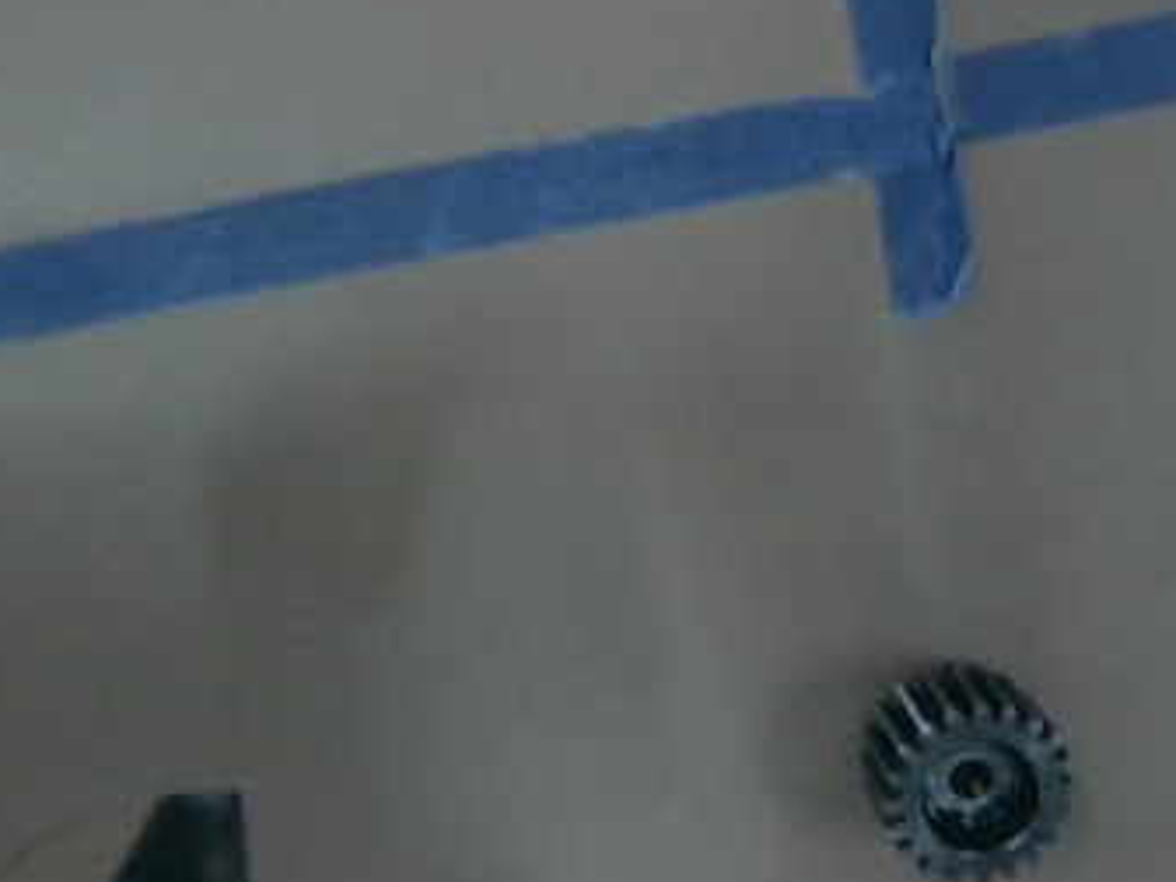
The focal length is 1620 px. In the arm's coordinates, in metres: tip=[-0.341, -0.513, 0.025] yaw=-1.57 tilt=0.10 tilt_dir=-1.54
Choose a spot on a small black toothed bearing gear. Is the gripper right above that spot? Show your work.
Small black toothed bearing gear: pixel (971, 771)
Where the gripper would land: (694, 724)
Error right in the picture ≈ 0.031 m
Error up in the picture ≈ -0.005 m
Picture right, in the arm's axes = (cos(yaw), sin(yaw)) = (cos(-1.57), sin(-1.57)) = (0.001, -1.000)
Picture up, in the arm's axes = (-sin(yaw), cos(yaw)) = (1.000, 0.001)
Move = error right × picture right + error up × picture up = 0.031 × (0.001, -1.000) + (-0.005) × (1.000, 0.001) = (-0.005, -0.031) m
Target = tip + move = (-0.341, -0.513) + (-0.005, -0.031) = (-0.346, -0.544) m
Length of the move = √((-0.005)² + (-0.031)²) = 0.031 m
Lined up (within 0.02 m)? 0.031 ≥ 0.02, so no
